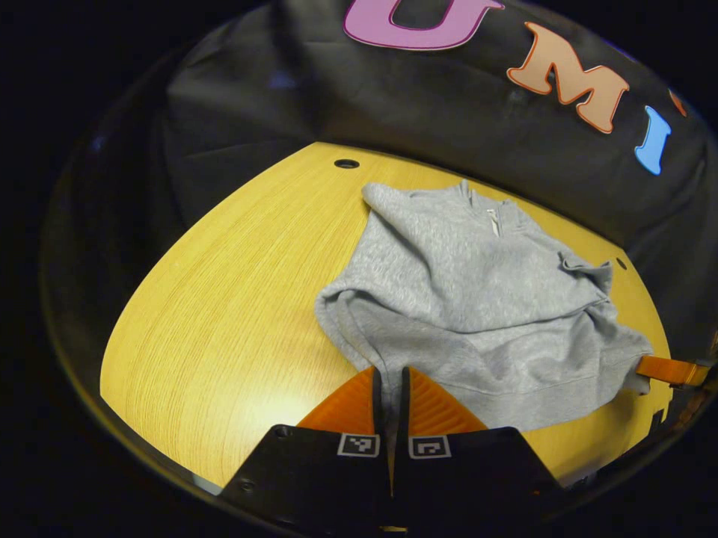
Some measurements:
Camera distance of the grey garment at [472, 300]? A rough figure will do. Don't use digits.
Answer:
eight inches
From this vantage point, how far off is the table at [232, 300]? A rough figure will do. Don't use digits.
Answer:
nine inches
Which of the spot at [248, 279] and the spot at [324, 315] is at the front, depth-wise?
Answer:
the spot at [324, 315]
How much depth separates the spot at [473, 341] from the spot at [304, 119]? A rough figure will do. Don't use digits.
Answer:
ten inches
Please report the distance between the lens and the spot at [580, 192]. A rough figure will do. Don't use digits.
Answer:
fifteen inches
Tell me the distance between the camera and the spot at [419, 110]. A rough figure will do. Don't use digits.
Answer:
fifteen inches
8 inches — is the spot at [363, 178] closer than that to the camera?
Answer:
no
